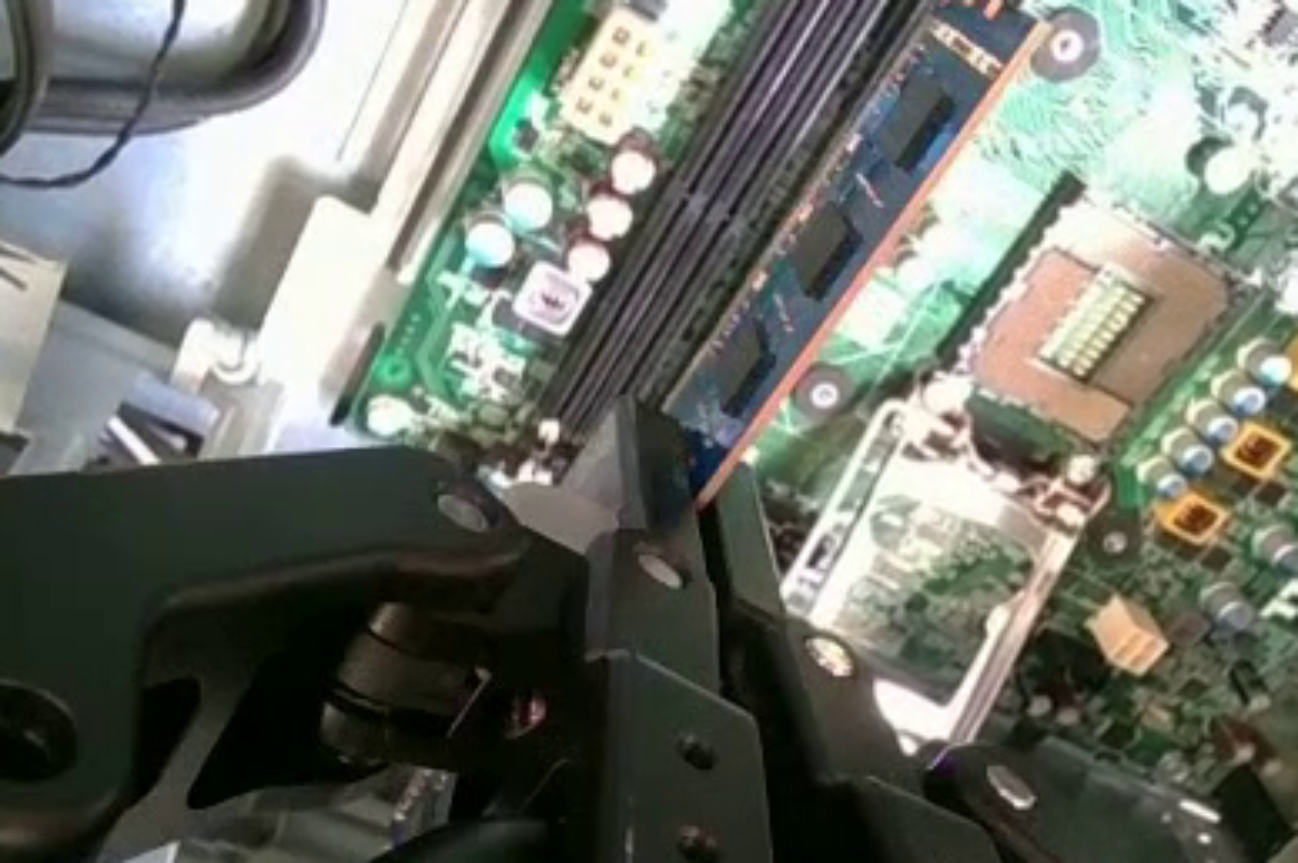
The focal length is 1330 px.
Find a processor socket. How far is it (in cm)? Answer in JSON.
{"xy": [1088, 329], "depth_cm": 25.5}
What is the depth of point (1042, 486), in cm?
26.9
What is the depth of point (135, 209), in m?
0.250
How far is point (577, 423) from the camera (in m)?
0.255
